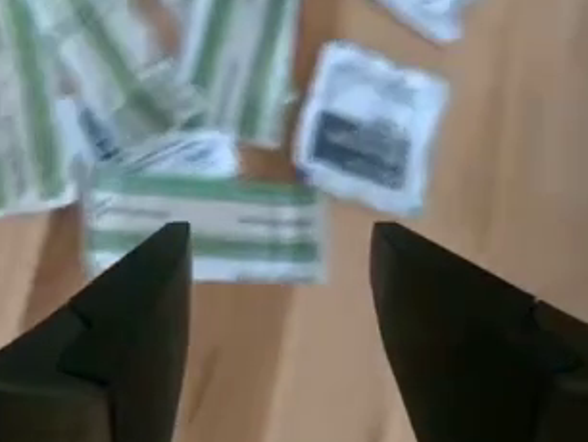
Q: Sweeping your eyes across this photo in one direction, from which side, left or right, should you start so that the small sachet near (375, 108) is seen before the green-white strip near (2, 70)?
A) right B) left
A: A
Q: If this photo were mirrored left-to-right, would the small sachet near (375, 108) then appear to the right of the green-white strip?
A) no B) yes
A: A
